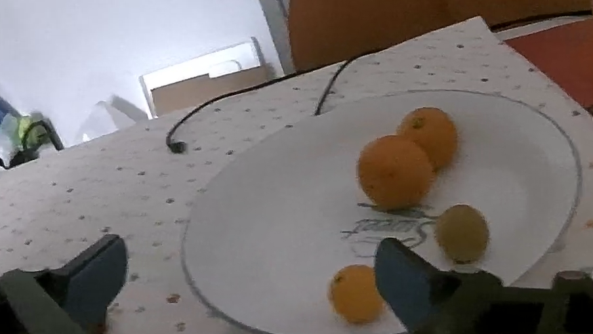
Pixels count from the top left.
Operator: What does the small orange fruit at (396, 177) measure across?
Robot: roughly 4.0 centimeters
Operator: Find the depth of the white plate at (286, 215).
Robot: Somewhere near 28.4 centimeters.
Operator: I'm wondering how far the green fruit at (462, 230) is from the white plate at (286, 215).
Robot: Just about 11.0 centimeters.
